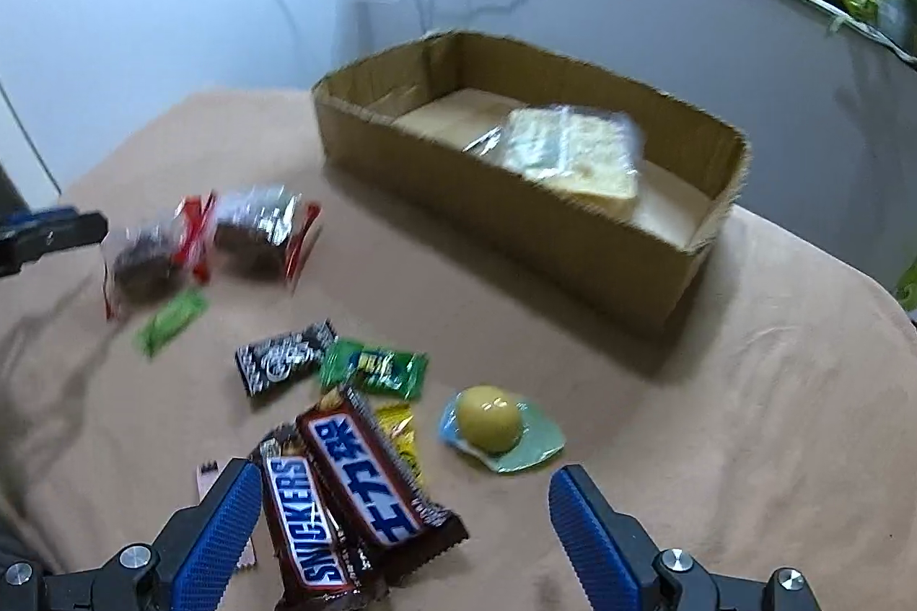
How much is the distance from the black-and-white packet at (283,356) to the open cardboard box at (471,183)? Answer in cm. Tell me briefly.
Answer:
About 12.4 centimeters.
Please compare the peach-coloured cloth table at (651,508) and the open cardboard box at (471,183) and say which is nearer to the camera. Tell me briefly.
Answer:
The peach-coloured cloth table, it seems.
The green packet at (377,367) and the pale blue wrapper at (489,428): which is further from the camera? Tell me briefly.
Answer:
the green packet
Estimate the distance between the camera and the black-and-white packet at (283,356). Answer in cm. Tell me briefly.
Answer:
Approximately 20.2 centimeters.
